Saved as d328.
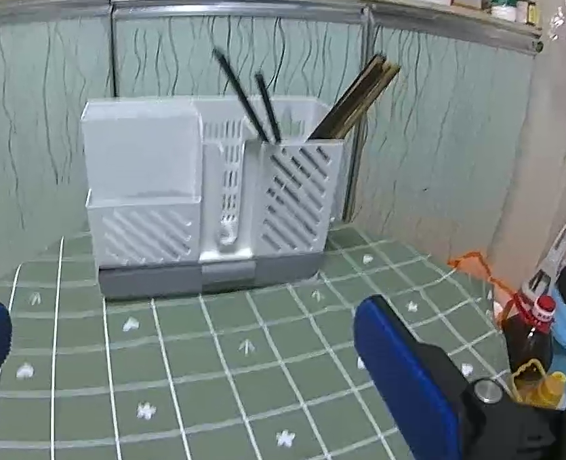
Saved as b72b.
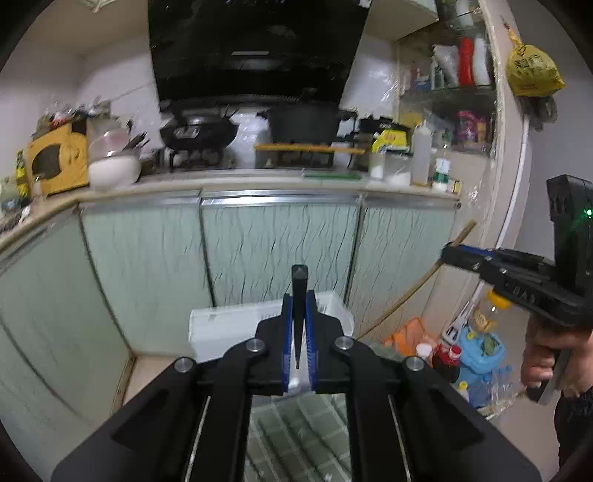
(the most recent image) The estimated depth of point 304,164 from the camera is 34.1 in.
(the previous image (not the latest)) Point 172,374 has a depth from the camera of 12.8 in.
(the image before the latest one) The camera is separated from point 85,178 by 28.7 in.
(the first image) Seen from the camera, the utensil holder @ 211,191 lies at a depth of 14.8 in.
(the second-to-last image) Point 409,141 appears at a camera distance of 31.1 in.
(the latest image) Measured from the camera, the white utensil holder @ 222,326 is 11.7 in away.
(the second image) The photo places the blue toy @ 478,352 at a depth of 24.5 in.
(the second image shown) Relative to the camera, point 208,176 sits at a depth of 23.2 in.
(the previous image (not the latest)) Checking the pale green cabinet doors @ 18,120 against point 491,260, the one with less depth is the pale green cabinet doors @ 18,120.
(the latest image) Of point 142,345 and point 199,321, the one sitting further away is point 142,345.
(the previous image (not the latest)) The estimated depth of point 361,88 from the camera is 13.7 in.
